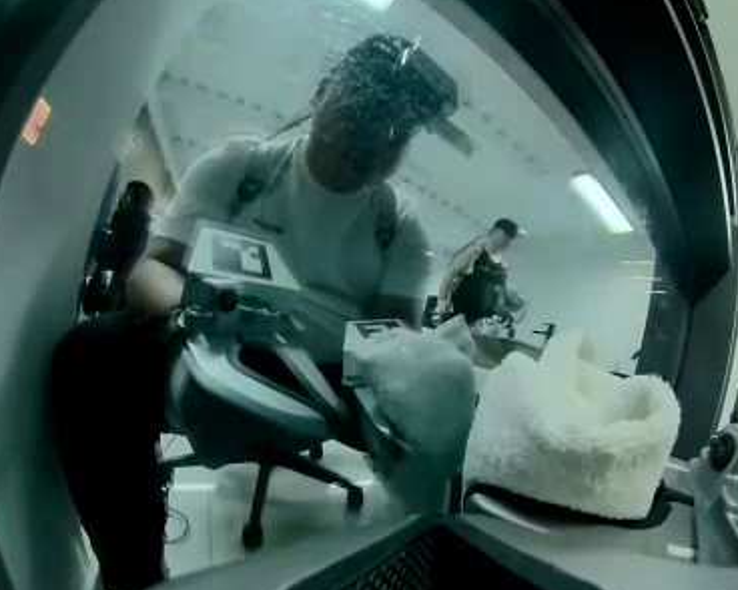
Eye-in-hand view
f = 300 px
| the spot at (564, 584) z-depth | 3.8 cm |
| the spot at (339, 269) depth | 50.9 cm |
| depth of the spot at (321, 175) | 46.2 cm |
